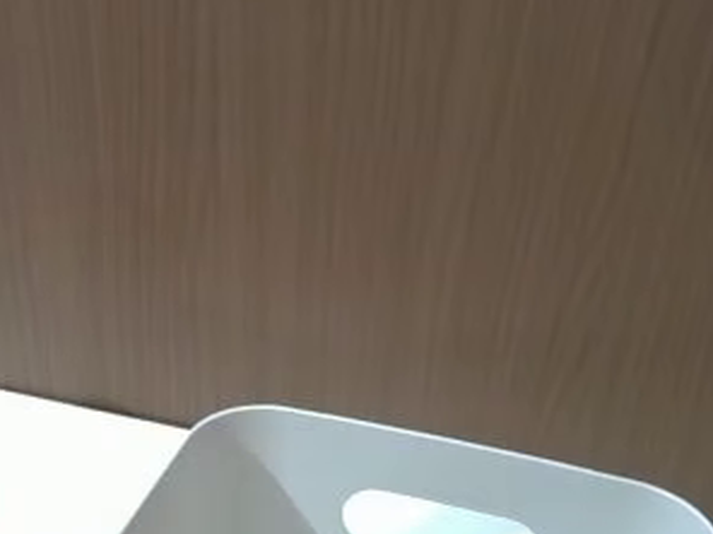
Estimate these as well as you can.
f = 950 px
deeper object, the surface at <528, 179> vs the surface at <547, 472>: The surface at <528, 179>.
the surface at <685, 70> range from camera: 40.2 cm.
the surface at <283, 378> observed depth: 51.5 cm.
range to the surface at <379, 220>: 46.1 cm.
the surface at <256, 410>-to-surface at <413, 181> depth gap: 9.0 cm.
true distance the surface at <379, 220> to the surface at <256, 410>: 13.6 cm.
